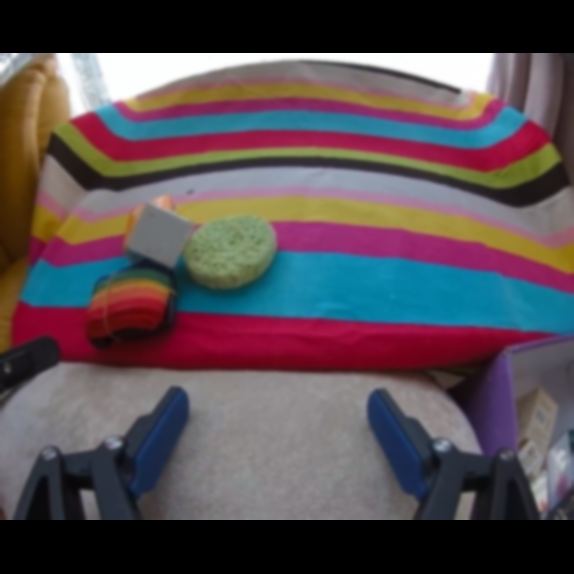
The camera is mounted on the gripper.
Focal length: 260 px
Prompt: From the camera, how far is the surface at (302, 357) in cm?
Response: I'd estimate 16cm.

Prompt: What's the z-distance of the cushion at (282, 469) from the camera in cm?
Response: Approximately 9cm.

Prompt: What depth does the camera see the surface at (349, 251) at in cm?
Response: I'd say 22cm.

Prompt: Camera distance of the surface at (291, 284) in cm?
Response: About 20cm.

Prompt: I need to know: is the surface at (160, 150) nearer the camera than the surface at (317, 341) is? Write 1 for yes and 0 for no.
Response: 0

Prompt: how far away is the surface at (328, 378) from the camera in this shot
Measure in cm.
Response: About 15cm from the camera.

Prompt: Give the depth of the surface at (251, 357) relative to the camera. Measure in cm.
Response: Roughly 16cm from the viewpoint.

